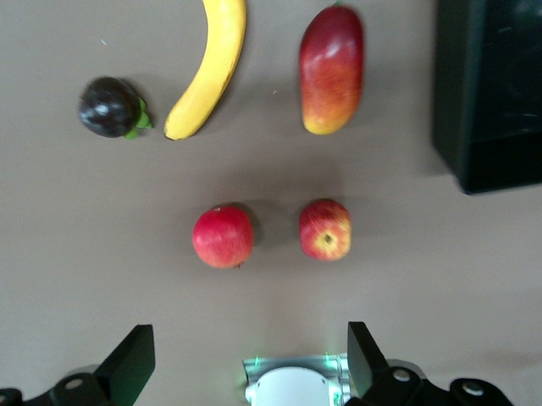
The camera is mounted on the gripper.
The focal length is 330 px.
Input: Starting from the apple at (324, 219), which way in the image do you go to reach the banana: up or down?
[A] up
[B] down
Output: [A] up
Input: If the gripper wants to steer clear of the banana, which way should it move laterally?
[A] right
[B] left
Output: [A] right
Input: Is rightward gripper motion going to take it toward the apple?
[A] Yes
[B] No
Output: [A] Yes
Input: Would the gripper fingertips overshoot the apple given a forward move of 10 centimeters?
[A] No
[B] Yes
Output: [A] No
